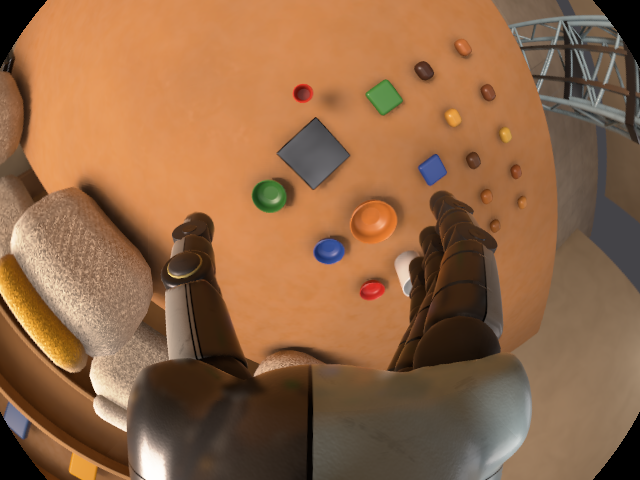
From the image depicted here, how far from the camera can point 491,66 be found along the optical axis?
0.26 m

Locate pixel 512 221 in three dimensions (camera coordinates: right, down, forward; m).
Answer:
(0.576, -0.055, 0.476)

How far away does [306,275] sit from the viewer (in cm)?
56.4

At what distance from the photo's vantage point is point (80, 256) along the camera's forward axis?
284mm

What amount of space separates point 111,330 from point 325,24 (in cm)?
76.5

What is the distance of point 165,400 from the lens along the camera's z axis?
0.03 meters

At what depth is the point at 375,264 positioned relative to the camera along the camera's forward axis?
0.55m

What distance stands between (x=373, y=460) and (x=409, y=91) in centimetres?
46.1

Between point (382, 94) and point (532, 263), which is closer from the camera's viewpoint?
point (382, 94)

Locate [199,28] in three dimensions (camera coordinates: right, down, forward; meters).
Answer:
(-0.232, -0.406, 0.231)

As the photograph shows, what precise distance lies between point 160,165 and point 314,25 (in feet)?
1.41

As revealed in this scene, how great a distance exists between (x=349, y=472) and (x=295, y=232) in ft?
1.58

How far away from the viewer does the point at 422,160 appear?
1.306ft

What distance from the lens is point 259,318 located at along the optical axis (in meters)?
0.67

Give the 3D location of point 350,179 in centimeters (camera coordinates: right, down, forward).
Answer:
(6.1, -12.1, 42.4)

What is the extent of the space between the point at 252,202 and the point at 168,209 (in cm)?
23.0

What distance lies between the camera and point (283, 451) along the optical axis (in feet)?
0.06

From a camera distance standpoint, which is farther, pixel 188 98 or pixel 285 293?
pixel 285 293

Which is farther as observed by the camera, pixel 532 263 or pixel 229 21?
pixel 532 263

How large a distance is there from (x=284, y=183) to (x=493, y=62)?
0.56 metres

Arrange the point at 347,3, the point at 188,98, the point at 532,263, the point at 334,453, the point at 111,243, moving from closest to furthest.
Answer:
the point at 334,453 → the point at 347,3 → the point at 188,98 → the point at 111,243 → the point at 532,263

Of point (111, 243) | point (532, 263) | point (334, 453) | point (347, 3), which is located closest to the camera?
point (334, 453)

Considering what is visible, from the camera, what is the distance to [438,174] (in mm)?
399
